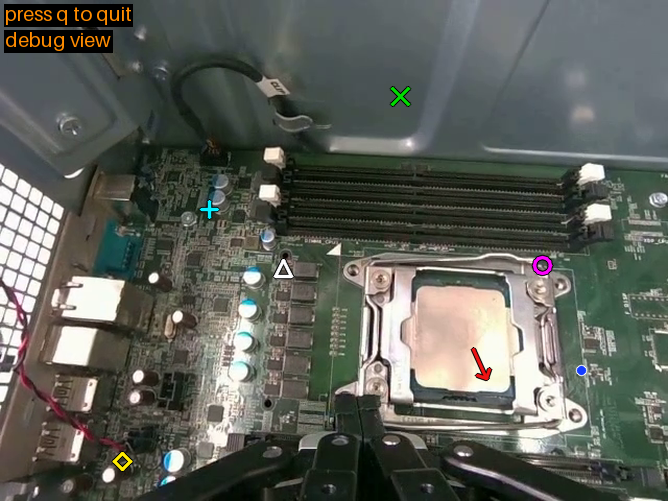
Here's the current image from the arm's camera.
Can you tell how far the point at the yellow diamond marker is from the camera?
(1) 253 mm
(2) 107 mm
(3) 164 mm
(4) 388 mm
3
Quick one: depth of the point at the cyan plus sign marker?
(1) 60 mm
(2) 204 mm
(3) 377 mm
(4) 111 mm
2
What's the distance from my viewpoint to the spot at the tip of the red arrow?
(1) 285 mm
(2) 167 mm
2
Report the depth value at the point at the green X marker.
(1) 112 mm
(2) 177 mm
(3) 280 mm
2
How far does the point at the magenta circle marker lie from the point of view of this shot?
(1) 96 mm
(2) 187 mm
2
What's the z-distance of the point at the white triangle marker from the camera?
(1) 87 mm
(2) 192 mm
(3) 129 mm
2
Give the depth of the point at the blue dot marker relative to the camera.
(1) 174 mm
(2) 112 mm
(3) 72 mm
1
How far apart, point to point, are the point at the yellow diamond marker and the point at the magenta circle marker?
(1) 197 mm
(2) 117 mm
1
